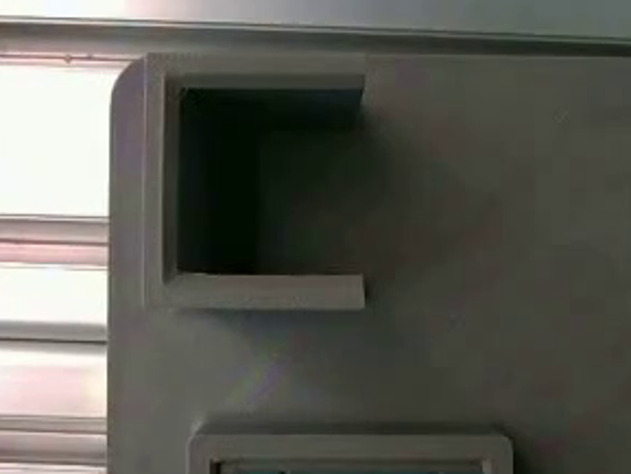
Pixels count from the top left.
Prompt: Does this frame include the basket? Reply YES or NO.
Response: NO

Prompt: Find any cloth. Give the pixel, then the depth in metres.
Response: I'd need a view that shows the cloth, and this one doesn't.

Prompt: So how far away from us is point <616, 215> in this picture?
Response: 0.166 m

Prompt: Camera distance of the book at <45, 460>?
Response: I don't see the book anywhere in the frame.

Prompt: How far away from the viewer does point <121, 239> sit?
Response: 0.167 m

